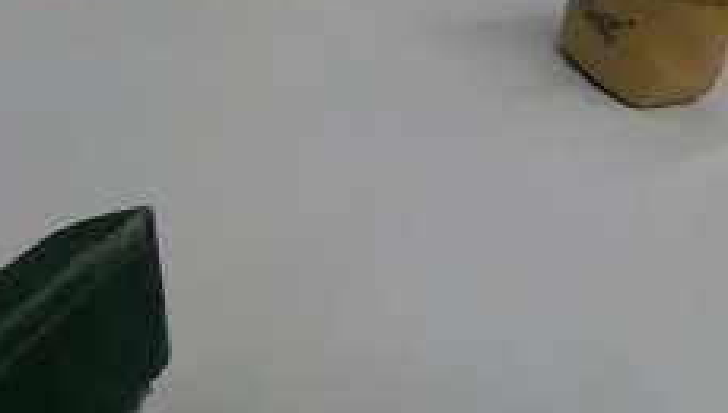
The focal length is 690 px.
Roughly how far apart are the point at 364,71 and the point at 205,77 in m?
0.071

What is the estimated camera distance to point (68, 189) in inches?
9.56

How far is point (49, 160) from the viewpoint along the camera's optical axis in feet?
0.831

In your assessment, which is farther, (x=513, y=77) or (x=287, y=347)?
(x=513, y=77)

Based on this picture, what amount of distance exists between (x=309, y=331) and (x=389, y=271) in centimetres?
3.6

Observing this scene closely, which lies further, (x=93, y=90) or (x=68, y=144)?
(x=93, y=90)

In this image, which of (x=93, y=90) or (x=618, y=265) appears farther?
(x=93, y=90)

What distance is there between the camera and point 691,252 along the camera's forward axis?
0.249 meters

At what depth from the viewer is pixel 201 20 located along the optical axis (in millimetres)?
343

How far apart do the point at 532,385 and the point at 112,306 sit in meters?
0.147

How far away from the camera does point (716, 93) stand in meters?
0.350

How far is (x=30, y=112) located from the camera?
27.3cm

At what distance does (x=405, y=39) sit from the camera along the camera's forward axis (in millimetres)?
353

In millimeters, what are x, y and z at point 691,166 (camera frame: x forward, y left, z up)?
(293, -146, 18)

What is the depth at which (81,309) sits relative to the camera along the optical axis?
7.3cm

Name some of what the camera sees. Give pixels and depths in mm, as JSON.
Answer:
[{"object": "small tan paper-like bag", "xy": [662, 4], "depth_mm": 291}]

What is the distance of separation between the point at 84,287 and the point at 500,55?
30.7 cm

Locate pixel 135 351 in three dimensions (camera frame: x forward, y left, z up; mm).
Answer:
(83, 26, -17)
